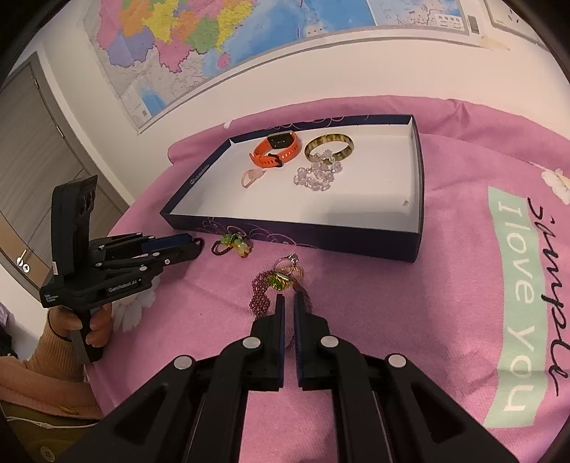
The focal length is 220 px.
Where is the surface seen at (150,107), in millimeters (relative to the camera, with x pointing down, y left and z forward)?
(-408, 400, 454)

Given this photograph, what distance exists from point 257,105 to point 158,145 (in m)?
0.45

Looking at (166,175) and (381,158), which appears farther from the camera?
(166,175)

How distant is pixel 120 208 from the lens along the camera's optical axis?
1117mm

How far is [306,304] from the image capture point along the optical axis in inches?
5.65

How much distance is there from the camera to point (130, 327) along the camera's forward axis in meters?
0.19

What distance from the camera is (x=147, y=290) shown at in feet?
0.72

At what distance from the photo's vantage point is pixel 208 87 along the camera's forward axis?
0.35 m

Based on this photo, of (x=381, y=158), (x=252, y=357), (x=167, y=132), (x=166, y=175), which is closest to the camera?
(x=252, y=357)

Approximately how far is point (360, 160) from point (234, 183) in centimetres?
16.6

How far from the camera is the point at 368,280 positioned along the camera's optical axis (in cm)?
14.0

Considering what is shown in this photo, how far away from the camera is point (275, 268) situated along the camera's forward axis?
17.4cm

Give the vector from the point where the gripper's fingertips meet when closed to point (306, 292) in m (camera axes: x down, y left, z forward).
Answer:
(-0.004, -0.013, 0.022)

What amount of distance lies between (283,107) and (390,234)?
0.32m

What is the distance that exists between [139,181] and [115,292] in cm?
106.0

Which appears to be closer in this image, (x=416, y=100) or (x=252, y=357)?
(x=252, y=357)

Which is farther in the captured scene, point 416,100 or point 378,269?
point 416,100

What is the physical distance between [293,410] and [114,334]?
23.8cm

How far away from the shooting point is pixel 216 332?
15.6 centimetres

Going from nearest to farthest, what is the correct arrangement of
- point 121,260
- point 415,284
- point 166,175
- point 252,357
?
point 252,357 < point 415,284 < point 121,260 < point 166,175

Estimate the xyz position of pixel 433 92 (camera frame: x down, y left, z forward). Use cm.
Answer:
(-21.7, -20.8, 19.8)

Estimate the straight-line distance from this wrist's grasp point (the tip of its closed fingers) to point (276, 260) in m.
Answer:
0.06

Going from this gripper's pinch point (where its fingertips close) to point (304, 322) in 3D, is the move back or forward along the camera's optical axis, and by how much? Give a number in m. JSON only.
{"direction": "back", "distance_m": 0.036}

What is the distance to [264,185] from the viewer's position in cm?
25.1

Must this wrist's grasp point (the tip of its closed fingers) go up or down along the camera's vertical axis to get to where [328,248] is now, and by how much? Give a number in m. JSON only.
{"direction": "up", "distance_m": 0.035}

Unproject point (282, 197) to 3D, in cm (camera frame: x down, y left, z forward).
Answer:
(-5.1, 0.4, 22.5)

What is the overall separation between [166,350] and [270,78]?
418 mm
